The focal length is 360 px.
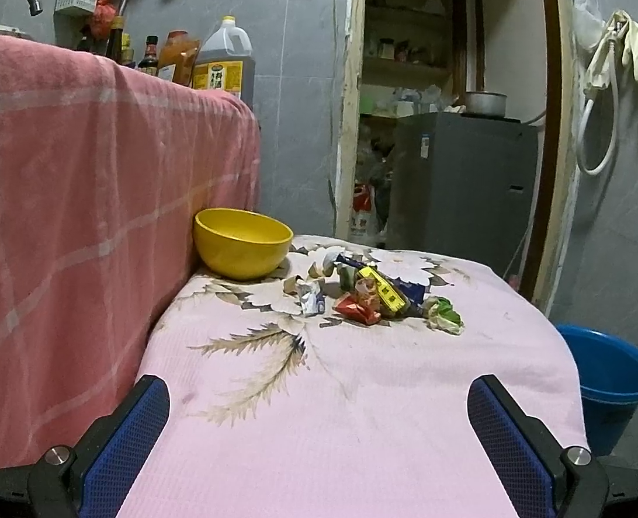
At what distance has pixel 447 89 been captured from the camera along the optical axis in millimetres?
2030

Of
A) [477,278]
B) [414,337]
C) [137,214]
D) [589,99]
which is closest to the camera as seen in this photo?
[137,214]

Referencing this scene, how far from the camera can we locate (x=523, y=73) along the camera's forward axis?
134.6cm

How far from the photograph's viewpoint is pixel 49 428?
169mm

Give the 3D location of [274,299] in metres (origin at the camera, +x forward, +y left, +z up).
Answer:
(0.417, 0.052, -0.047)

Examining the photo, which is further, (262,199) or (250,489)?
(262,199)

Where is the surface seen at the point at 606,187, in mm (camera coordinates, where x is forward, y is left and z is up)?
(857, -918, 241)

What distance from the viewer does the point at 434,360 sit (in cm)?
30.9

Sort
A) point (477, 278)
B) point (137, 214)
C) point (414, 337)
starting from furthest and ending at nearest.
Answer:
1. point (477, 278)
2. point (414, 337)
3. point (137, 214)

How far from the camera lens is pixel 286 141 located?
89.1 cm

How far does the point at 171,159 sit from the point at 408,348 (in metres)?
0.29

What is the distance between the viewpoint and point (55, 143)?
0.15 metres

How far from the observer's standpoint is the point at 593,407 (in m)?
0.35

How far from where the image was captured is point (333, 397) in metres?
0.27

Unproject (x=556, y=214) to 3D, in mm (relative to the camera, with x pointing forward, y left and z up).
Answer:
(979, -773, 154)

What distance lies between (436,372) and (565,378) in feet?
0.50

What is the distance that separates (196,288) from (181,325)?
89 millimetres

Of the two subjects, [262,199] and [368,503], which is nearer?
[368,503]

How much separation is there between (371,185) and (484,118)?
0.76 m

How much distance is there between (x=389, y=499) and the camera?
18.0cm

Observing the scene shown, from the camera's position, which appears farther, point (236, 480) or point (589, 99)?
point (589, 99)

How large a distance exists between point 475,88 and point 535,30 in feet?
2.32

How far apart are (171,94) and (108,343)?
232 millimetres
